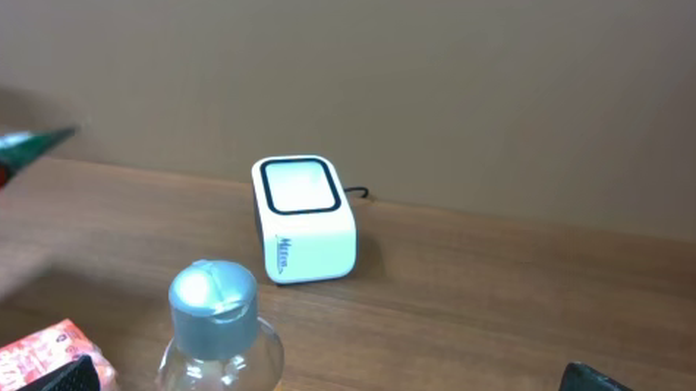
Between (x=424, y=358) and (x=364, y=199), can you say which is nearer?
(x=424, y=358)

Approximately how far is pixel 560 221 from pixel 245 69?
447 millimetres

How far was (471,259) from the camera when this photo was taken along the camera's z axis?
0.52 metres

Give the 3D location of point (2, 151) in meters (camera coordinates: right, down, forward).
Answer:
(-0.252, -0.032, 0.334)

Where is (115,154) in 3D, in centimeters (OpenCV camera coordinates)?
(-35.6, -6.3, 71.1)

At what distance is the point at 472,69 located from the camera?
0.56 metres

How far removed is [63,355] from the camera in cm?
19.7

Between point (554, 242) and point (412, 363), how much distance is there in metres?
0.29

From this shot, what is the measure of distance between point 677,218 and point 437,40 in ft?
1.17

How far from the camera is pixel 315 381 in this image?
1.120 ft

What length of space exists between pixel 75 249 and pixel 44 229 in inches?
2.75

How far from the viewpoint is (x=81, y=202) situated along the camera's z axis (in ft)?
1.94

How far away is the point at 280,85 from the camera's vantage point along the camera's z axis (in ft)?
2.01

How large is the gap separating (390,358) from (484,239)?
0.798ft

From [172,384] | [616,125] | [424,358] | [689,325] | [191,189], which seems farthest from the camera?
[191,189]

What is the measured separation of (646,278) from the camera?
503 millimetres

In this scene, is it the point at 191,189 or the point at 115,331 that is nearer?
the point at 115,331

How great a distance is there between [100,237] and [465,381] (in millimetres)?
406

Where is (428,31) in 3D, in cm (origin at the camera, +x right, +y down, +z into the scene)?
(9.1, -18.6, 55.0)

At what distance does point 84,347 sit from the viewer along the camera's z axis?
0.659 ft

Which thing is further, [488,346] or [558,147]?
[558,147]

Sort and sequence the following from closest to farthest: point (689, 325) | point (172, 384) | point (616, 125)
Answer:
point (172, 384)
point (689, 325)
point (616, 125)

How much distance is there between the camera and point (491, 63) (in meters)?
0.55
